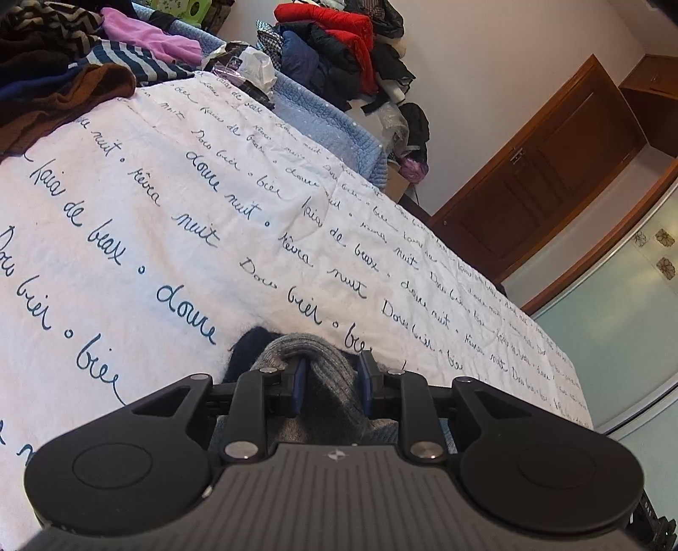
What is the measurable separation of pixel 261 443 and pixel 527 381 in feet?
1.715

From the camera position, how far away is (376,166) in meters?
0.821

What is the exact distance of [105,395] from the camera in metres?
0.125

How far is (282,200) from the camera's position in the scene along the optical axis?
32.6 centimetres

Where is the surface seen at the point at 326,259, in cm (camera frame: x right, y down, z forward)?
(-0.9, -2.5, 31.3)

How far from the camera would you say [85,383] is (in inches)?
4.75

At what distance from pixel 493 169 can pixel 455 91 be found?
2.093ft

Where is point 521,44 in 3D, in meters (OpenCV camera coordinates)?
(1.311, -1.690, 1.441)

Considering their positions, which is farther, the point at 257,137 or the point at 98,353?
the point at 257,137

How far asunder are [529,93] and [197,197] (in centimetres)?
245.6

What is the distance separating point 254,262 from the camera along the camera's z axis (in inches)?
9.75

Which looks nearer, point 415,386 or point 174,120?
point 415,386

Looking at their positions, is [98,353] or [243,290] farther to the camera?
[243,290]

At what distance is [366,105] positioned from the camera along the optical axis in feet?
5.149

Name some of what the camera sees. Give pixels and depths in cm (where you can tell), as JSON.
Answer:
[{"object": "bedspread", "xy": [169, 211], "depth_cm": 22.0}, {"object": "grey sweater", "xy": [326, 381]}]

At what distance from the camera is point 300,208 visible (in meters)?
0.333

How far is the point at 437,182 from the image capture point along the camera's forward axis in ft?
7.346

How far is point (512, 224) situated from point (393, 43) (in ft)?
5.433
